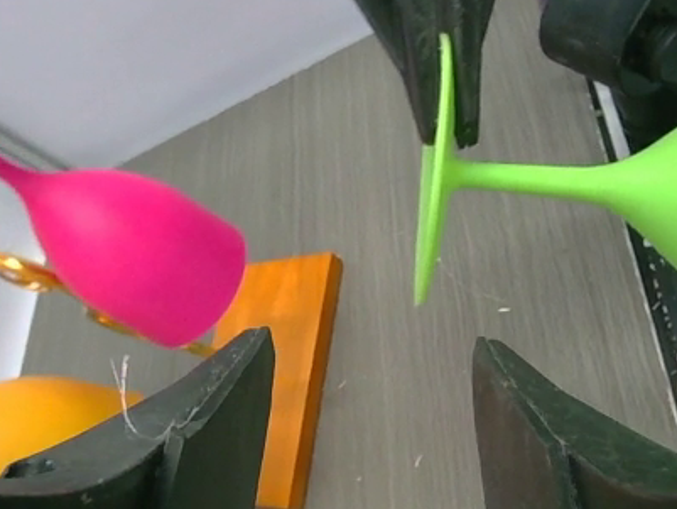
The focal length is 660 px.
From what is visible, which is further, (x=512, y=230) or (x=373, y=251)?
(x=373, y=251)

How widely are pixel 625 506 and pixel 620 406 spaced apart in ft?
1.254

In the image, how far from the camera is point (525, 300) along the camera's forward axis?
46.9cm

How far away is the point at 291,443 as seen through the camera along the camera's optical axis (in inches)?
20.06

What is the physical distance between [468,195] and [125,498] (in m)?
0.497

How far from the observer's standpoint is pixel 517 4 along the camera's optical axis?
0.602 metres

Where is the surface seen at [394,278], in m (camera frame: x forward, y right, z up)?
(0.546, 0.047, -0.020)

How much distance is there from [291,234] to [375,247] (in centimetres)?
10.4

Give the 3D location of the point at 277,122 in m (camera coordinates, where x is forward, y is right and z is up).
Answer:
(0.731, -0.065, 0.143)

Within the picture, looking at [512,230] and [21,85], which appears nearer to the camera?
[512,230]

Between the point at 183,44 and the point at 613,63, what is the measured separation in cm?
56.6

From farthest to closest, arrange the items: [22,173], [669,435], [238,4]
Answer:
1. [238,4]
2. [669,435]
3. [22,173]

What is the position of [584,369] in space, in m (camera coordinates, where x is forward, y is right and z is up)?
(0.424, 0.162, -0.076)

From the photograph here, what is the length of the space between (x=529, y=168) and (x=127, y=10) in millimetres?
685

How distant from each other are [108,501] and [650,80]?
0.391m

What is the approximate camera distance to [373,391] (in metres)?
0.511

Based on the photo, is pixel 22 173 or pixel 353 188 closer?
pixel 22 173

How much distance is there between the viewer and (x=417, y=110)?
183 millimetres

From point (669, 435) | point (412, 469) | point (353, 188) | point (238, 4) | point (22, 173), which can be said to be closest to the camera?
point (22, 173)

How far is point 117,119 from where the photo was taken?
896mm

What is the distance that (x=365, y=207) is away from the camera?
60.1 centimetres

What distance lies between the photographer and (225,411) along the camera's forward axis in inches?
4.11

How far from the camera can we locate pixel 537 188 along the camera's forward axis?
0.594 feet
